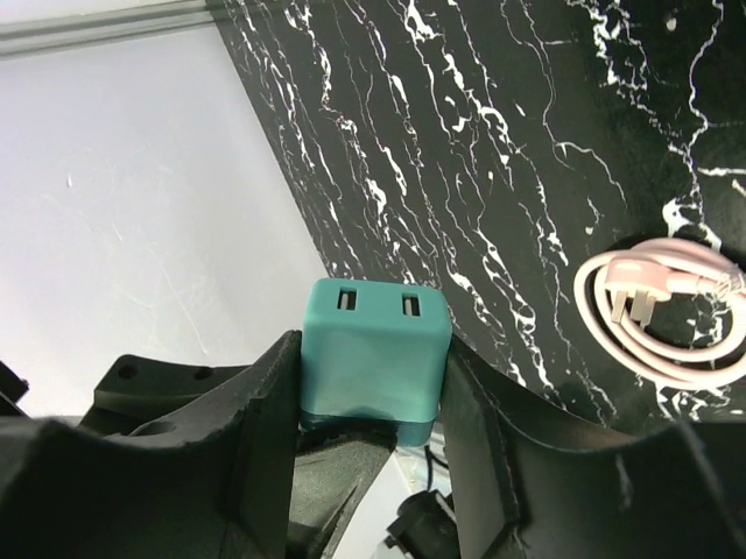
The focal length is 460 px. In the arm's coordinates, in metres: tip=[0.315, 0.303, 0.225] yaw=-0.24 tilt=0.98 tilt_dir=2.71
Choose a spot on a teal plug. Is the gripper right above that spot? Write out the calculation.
Teal plug: at (377, 338)
Where the gripper would land: (703, 173)
Gap right in the image ~ 0.017 m (measured in the arm's xy plane; from this camera angle, the point appears left of the landing spot)
Gap up in the image ~ 0.024 m (measured in the arm's xy plane; from this camera angle, the point appears below the landing spot)
Image right, in the arm's axes = (cos(yaw), sin(yaw)) = (cos(-0.24), sin(-0.24)) = (0.971, -0.238)
Image up, in the arm's axes = (-sin(yaw), cos(yaw)) = (0.238, 0.971)
Move = gap right * image right + gap up * image up = 0.017 * (0.971, -0.238) + 0.024 * (0.238, 0.971) = (0.022, 0.019) m
New position = tip + move = (0.315, 0.303) + (0.022, 0.019) = (0.337, 0.322) m
Distance to move = sqrt(0.022**2 + 0.019**2) = 0.029 m
Lined up (within 0.02 m)? 0.029 >= 0.02, so no
